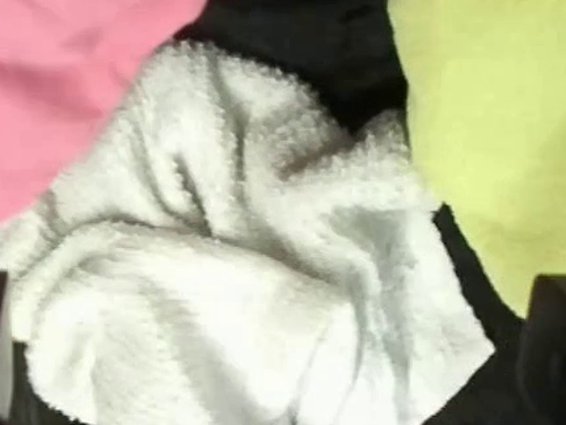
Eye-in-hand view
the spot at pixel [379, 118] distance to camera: 28.3 centimetres
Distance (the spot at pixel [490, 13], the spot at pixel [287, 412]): 16.8 centimetres
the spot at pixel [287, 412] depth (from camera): 33.9 centimetres
